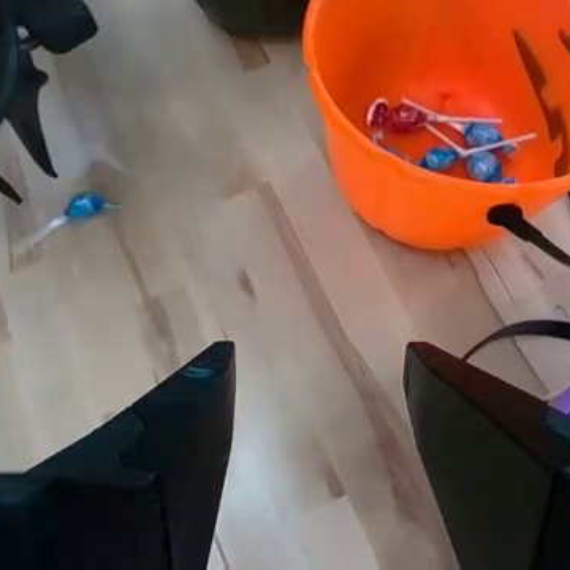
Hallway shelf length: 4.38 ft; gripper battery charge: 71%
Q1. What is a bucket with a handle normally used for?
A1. Holding and carrying things

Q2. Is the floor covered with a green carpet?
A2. No, the floor is light-coloured wood.

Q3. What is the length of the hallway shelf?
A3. 4.38 ft

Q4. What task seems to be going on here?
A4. Lollipops seem to be getting picked up and collected in a bucket.

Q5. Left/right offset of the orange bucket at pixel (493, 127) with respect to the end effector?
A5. I'd say 14.0 cm to the right.

